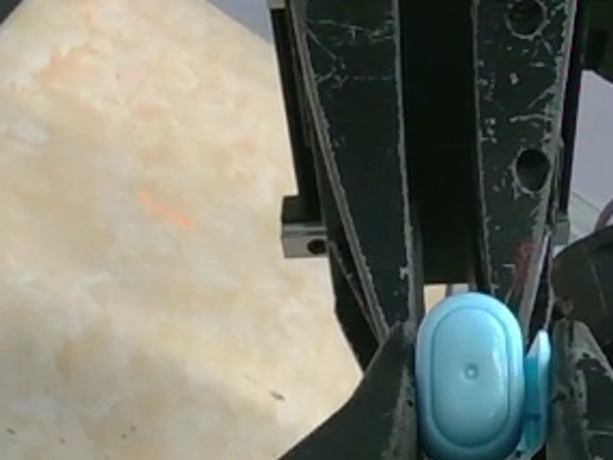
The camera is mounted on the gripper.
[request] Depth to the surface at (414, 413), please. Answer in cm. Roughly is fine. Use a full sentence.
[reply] The surface at (414, 413) appears at a camera distance of 12cm.
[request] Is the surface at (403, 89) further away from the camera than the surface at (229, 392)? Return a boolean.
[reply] False
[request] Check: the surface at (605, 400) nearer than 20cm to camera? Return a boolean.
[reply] True
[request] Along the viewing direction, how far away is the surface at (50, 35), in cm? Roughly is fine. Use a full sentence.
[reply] The surface at (50, 35) sits 54cm from the camera.
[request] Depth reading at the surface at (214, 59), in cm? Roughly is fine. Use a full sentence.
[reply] The surface at (214, 59) is at a depth of 61cm.
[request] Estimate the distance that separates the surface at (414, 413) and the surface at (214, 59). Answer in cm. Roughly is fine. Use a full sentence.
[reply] The estimated distance from the surface at (214, 59) to the surface at (414, 413) is 52cm.
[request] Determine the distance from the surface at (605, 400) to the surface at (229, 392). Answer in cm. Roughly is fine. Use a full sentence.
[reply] The distance separating the surface at (605, 400) and the surface at (229, 392) is roughly 35cm.
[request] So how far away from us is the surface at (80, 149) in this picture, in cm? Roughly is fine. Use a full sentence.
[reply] The surface at (80, 149) sits 49cm from the camera.
